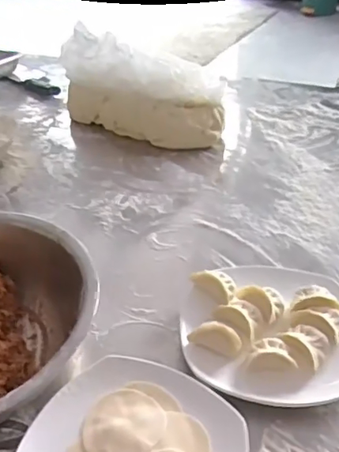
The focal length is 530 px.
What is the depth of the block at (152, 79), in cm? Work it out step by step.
Edges: (61, 64), (224, 123)
True size ≈ 29.8 cm
Apparent size = √((224 - 61)² + (123 - 64)²) = 173 px
Depth = focal length · true size / apparent size = 530 · 29.8 / 173 = 91.3 cm
